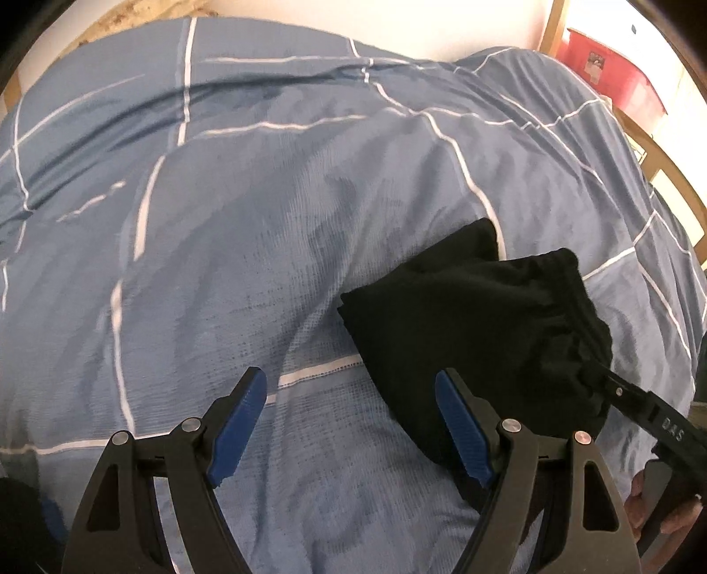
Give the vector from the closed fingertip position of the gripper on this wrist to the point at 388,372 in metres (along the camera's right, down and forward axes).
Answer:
(0.021, 0.006, 0.015)

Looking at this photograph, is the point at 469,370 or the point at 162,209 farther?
the point at 162,209

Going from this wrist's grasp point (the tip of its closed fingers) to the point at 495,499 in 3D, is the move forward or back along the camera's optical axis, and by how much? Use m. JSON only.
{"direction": "back", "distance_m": 0.087}

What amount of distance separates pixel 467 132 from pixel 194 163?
32.2 cm

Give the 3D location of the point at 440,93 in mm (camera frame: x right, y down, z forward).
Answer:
(166, -379, 374)

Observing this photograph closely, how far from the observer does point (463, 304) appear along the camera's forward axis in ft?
0.497

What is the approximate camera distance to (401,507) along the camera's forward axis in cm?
12.7

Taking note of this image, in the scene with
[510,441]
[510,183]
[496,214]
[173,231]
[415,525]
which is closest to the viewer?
[510,441]

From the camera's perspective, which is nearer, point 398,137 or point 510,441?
point 510,441

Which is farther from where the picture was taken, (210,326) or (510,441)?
(210,326)

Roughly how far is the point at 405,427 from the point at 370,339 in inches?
2.20

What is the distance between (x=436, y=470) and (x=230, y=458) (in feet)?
0.426

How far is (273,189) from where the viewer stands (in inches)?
7.51

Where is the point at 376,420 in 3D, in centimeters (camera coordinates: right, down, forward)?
(1.5, 7.2, 15.0)

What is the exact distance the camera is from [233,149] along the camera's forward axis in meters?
0.225

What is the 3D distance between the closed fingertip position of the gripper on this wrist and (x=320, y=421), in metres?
0.041

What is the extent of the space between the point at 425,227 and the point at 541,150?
31.9 cm

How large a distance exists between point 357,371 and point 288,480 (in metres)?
0.079

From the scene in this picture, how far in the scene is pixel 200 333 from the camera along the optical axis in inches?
5.63

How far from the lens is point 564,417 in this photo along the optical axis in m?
0.125

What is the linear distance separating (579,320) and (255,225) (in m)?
0.245

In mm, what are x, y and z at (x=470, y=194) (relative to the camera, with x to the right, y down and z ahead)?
(113, -99, 225)

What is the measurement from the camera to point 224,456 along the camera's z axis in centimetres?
6.4

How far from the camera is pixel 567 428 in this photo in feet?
0.396

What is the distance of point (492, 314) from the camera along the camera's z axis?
150mm

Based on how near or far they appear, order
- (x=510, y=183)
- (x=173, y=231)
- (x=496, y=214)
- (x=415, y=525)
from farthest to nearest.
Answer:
(x=510, y=183) → (x=496, y=214) → (x=173, y=231) → (x=415, y=525)

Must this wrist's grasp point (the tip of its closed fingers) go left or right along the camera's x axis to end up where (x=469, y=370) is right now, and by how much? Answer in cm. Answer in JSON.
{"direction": "right", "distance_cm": 7.0}
